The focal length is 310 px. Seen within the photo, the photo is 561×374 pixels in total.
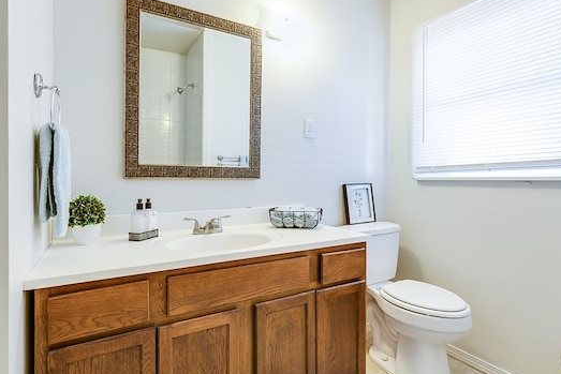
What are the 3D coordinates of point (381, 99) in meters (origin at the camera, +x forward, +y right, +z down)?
(2.22, 0.74, -0.65)

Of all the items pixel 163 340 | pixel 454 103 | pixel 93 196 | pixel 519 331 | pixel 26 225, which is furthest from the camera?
pixel 454 103

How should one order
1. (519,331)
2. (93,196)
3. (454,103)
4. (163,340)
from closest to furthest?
(163,340)
(93,196)
(519,331)
(454,103)

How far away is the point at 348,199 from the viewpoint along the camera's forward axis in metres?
2.01

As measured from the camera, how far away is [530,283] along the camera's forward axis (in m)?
1.54

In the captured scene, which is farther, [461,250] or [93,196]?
[461,250]

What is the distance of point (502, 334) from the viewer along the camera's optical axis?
1.65 m

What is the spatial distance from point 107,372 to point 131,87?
43.6 inches

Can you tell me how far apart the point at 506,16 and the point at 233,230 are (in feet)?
6.01

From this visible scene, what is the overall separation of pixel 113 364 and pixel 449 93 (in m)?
2.13

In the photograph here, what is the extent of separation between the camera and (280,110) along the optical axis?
1.79m

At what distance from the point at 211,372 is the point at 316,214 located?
815mm

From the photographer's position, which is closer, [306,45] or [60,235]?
[60,235]

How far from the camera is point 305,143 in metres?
1.89

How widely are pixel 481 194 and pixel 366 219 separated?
0.68 m

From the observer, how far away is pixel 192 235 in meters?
1.41

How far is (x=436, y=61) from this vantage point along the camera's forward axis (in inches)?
77.0

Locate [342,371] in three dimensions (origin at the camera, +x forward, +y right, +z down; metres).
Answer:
(1.39, 0.28, 0.82)

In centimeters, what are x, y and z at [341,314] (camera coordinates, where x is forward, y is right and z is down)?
(138, 27, 57)

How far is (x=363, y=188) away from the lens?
2.10 meters

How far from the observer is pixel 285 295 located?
4.07 feet

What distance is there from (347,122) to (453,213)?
0.87m

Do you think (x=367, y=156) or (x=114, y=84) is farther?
(x=367, y=156)
